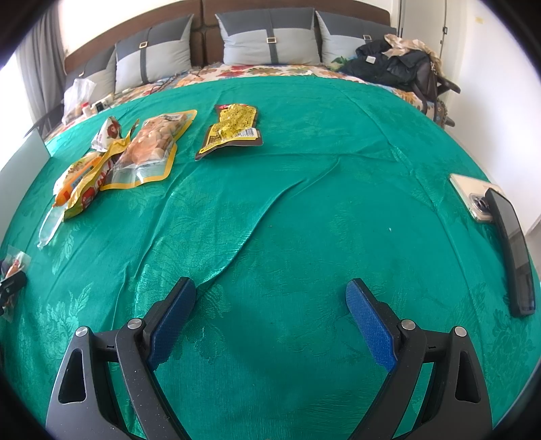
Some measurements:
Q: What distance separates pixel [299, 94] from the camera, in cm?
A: 32.0 cm
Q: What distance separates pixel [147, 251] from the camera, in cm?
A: 13.0 cm
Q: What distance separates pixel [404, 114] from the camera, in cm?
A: 29.3 cm
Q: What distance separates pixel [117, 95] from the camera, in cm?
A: 80.2 cm
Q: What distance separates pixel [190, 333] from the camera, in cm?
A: 9.8 cm
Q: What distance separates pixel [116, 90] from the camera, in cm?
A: 86.9 cm
